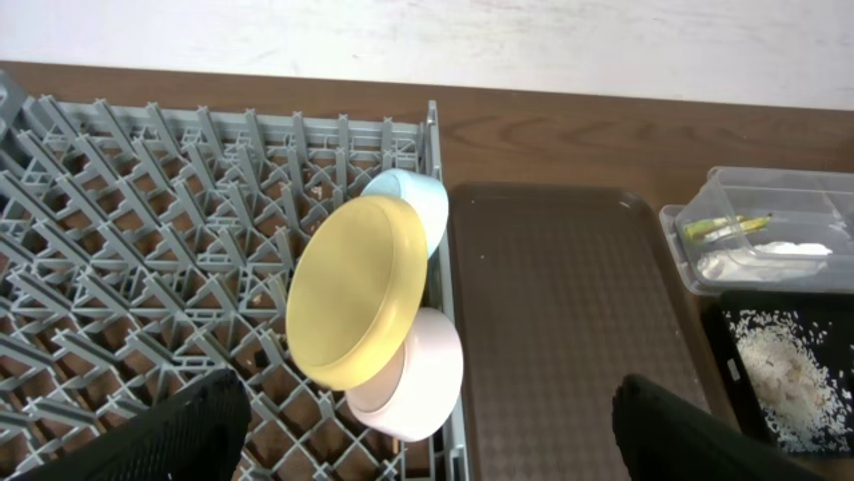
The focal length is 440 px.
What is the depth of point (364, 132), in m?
0.588
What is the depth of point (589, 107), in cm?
72.6
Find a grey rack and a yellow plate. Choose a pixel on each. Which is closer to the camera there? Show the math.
Grey rack: at (167, 205), depth ≈ 51.5 cm
Yellow plate: at (356, 286), depth ≈ 36.2 cm
Comparison: 36.2 < 51.5
Closer: yellow plate
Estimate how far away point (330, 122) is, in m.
0.587
